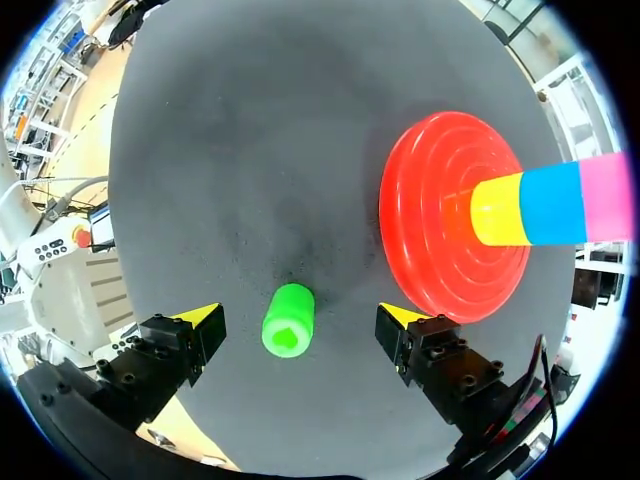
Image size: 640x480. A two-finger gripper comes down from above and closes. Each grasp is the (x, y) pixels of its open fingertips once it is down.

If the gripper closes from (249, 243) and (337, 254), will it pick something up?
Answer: No

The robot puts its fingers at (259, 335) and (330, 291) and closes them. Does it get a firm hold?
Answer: Yes

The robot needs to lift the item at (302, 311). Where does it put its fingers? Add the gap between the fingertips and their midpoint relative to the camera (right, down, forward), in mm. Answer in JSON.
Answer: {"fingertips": [[253, 299], [331, 321]], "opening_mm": 45, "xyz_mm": [-9, 43, 110]}

